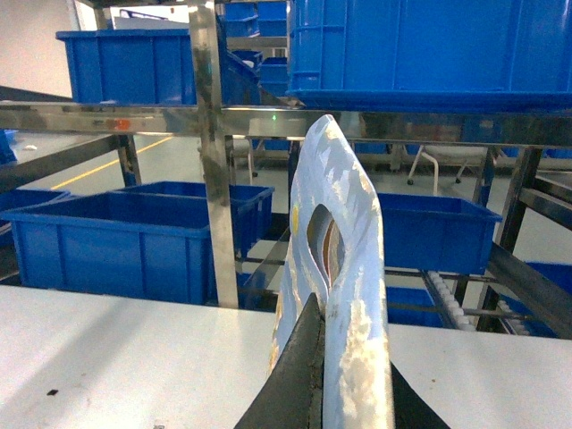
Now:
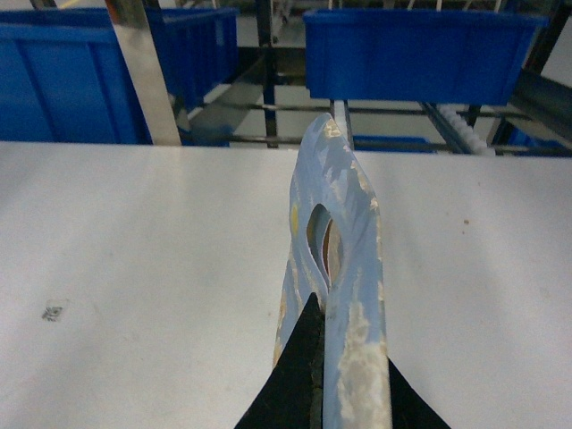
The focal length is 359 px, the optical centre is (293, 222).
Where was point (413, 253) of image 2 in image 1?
hidden
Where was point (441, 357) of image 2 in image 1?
out of view
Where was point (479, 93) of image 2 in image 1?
[460, 264]
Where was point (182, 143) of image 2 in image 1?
[239, 306]
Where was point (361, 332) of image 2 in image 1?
on the gripper
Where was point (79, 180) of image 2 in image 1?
[168, 331]
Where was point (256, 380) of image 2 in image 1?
out of view
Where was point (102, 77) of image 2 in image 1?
[189, 256]
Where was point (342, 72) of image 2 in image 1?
hidden
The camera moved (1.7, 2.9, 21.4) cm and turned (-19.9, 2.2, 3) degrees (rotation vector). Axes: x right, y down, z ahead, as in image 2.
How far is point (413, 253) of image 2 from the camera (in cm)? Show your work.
Same point in image 1: hidden, so can't triangulate
Estimated depth ≈ 32.5 cm
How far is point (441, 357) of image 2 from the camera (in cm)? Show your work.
Same point in image 1: out of view, so can't triangulate
Estimated depth ≈ 25.6 cm
